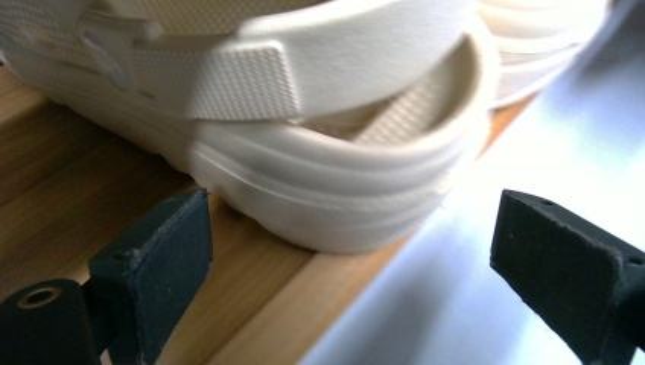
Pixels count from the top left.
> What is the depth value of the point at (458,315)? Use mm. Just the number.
119
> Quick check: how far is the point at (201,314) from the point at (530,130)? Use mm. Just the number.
161
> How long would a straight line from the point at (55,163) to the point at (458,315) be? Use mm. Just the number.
174
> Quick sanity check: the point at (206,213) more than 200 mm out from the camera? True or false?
False
